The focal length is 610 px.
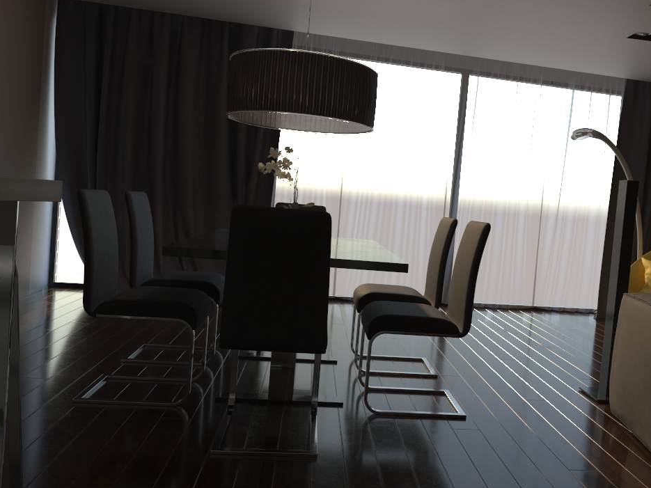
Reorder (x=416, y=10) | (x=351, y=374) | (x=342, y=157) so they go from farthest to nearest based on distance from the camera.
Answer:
1. (x=342, y=157)
2. (x=416, y=10)
3. (x=351, y=374)

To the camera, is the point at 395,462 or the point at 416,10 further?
the point at 416,10

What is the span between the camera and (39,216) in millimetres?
5595

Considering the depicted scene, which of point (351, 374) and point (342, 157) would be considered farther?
point (342, 157)

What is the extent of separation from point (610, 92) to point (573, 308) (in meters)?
2.41

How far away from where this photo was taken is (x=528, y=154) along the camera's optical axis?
6.31 meters

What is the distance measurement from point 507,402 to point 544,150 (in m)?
3.88

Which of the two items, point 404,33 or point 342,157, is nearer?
point 404,33

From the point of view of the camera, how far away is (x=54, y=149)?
5.84 m

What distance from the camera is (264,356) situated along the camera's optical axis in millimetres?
3858

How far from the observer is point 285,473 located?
7.51ft

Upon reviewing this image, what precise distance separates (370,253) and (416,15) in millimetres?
2464

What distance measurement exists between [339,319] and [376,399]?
7.00 feet

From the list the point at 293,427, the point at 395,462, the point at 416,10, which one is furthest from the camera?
the point at 416,10

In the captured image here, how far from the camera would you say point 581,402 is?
331 cm

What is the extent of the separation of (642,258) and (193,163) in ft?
13.5

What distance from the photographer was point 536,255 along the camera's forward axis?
21.2ft

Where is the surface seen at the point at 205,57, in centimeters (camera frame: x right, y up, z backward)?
(-110, 172, -579)

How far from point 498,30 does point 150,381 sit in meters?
3.69

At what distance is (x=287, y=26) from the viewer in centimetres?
543

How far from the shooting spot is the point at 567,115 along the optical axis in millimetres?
6315

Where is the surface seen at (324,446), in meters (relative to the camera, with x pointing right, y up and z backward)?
(0.00, -0.83, -2.55)

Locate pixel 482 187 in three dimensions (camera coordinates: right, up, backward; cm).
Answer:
(165, 59, -628)
